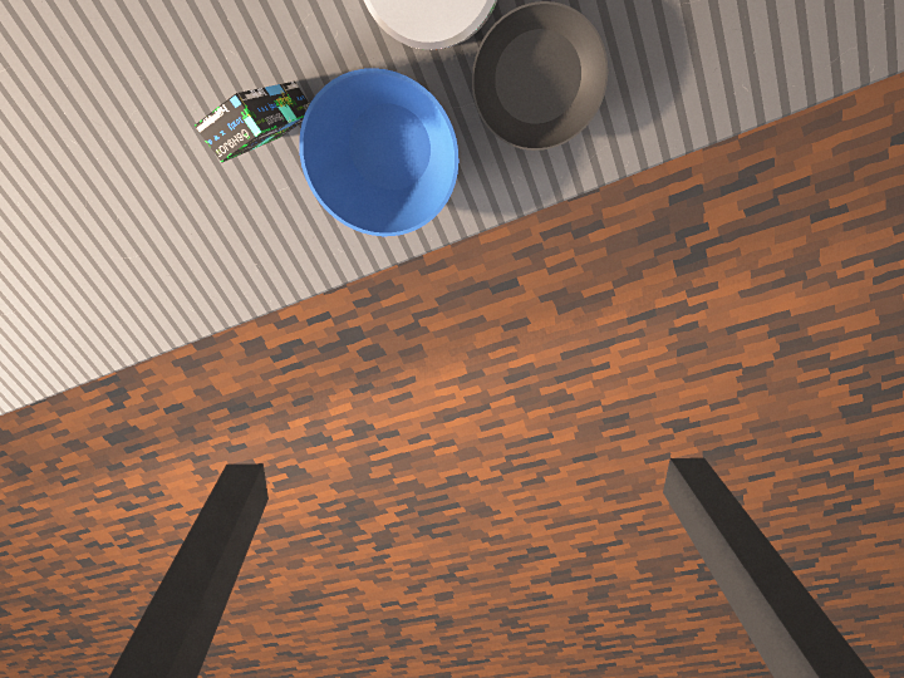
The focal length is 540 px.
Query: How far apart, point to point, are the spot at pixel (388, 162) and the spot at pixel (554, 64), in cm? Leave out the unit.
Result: 12.9
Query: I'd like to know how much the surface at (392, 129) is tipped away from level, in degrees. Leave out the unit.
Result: 0
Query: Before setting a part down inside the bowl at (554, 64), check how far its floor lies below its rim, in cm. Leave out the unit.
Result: 2.0
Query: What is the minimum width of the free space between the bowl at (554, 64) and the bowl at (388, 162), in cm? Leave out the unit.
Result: 2.1
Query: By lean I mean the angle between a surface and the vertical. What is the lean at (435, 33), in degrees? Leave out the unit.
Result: 90
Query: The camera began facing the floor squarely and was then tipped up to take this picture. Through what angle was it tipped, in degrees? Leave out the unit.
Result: 30
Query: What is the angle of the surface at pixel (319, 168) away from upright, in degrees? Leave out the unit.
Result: 26
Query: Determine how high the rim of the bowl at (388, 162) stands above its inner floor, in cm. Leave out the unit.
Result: 3.7
